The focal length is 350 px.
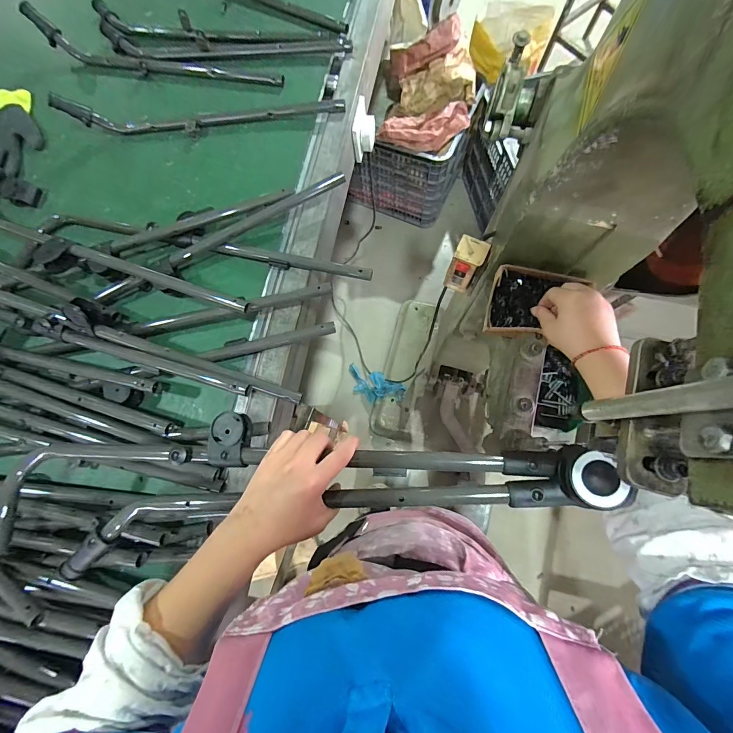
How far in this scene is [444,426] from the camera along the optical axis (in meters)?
1.186

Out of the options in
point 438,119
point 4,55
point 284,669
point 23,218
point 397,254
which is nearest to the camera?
point 284,669

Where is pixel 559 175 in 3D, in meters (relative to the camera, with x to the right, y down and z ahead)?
(0.197, -0.195, 0.346)

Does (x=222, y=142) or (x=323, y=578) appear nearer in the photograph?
(x=323, y=578)

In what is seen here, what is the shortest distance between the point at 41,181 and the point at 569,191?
36.05 inches

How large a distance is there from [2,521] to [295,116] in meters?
0.783

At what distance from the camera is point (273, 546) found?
0.329 metres

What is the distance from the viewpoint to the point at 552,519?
1255mm

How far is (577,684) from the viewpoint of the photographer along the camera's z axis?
180 mm

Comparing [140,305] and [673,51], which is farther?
[140,305]

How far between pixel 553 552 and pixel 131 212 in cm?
164.1

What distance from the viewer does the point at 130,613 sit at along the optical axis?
29.8cm

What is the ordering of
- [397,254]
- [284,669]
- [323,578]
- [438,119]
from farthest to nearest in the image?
[397,254] > [438,119] > [323,578] > [284,669]

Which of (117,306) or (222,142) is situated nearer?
(117,306)

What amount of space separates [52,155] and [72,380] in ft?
1.635

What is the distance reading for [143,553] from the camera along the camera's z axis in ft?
1.538

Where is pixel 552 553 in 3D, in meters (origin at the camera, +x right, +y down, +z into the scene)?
(0.675, 0.676, 1.259)

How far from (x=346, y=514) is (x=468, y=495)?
624mm

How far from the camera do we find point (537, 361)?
1.557ft

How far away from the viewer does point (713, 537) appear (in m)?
0.249

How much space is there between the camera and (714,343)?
147 millimetres

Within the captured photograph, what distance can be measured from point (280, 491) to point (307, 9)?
98.5 cm

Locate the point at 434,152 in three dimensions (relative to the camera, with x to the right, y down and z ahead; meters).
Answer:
(0.246, -0.771, 1.223)
